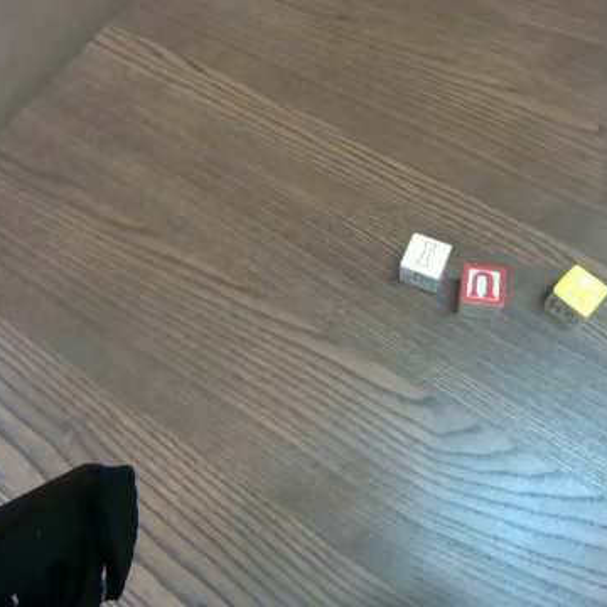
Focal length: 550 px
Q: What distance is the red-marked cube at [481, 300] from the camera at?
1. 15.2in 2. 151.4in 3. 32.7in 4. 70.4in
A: 1.
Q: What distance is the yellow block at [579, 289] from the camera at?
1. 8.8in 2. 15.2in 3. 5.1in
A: 2.
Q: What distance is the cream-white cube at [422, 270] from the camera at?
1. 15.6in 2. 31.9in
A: 1.
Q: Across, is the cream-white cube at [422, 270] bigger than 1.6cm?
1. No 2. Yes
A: 2.
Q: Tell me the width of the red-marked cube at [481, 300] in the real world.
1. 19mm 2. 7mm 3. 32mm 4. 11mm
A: 3.
